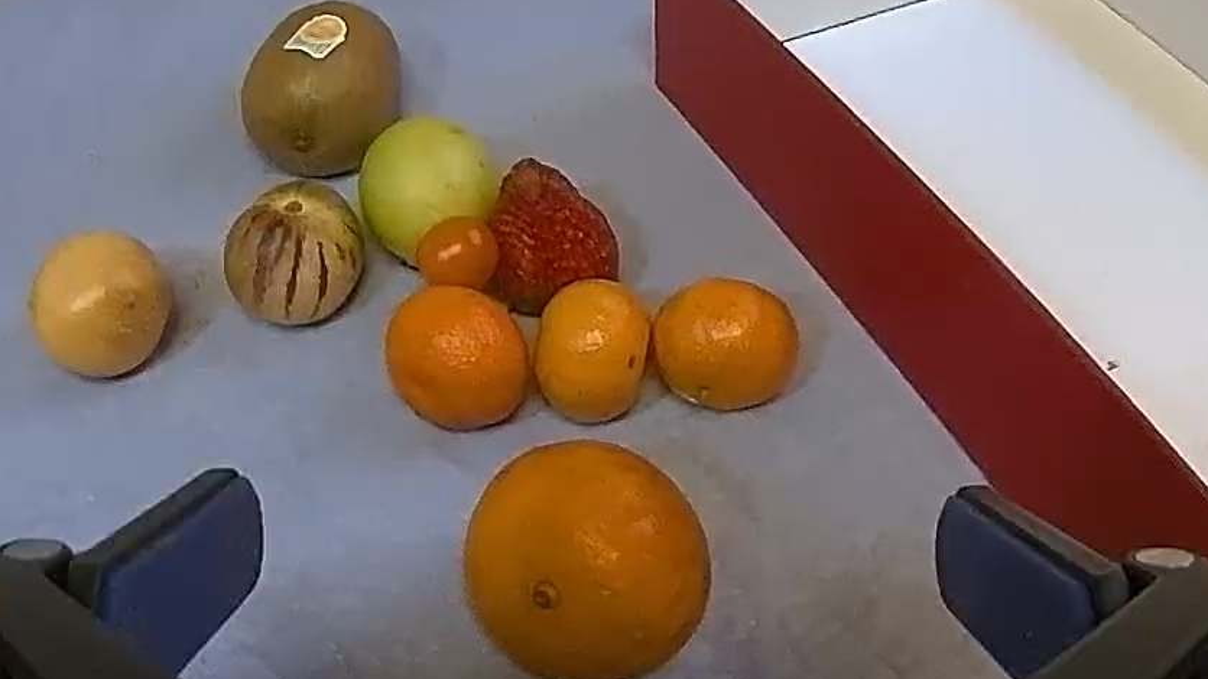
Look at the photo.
<question>Verify: width of the large orange near (587, 561) > 0.04 m? Return a boolean.</question>
<answer>True</answer>
<question>Set the gripper width for the green fruit near (426, 169): how wide is it?</question>
<answer>About 0.043 m.</answer>
<question>What is the true 3D distance from the green fruit near (426, 169) to the large orange near (587, 561)?</question>
<answer>About 0.145 m.</answer>
